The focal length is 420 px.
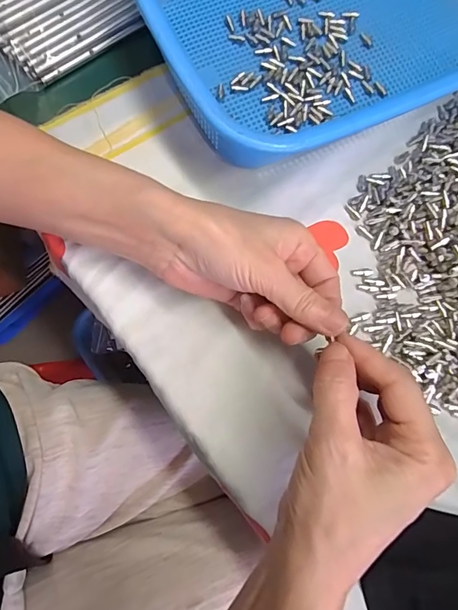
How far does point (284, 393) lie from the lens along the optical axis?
10.93 inches

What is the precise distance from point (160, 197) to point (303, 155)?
0.449 feet

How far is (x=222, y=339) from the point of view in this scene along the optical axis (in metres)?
0.276

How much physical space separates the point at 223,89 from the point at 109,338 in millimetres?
724

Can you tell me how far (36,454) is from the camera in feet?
1.322

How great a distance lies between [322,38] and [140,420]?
1.343 feet

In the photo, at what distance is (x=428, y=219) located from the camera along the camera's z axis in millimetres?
296

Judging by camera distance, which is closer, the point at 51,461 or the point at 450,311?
the point at 450,311

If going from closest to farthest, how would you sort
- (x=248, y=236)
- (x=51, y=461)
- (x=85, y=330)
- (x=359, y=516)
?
(x=359, y=516), (x=248, y=236), (x=51, y=461), (x=85, y=330)

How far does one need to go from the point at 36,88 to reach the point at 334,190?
0.234 meters

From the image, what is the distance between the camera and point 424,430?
20.6cm

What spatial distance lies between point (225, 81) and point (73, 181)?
0.150 m

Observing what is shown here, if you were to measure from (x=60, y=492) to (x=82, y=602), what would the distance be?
94mm

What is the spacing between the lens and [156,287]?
27.6 centimetres

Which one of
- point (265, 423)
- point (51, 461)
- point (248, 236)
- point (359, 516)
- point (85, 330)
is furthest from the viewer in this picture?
point (85, 330)

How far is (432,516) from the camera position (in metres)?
0.276

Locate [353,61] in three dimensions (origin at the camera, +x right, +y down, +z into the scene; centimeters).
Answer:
(9.5, -19.3, 31.7)

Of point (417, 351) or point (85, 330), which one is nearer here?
point (417, 351)

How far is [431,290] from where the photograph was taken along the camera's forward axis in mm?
297

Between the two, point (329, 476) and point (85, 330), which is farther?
point (85, 330)

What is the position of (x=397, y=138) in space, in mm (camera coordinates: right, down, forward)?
(125, -129, 318)

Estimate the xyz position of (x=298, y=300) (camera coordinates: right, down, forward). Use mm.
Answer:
(34, -5, 224)

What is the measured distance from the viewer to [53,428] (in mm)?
419
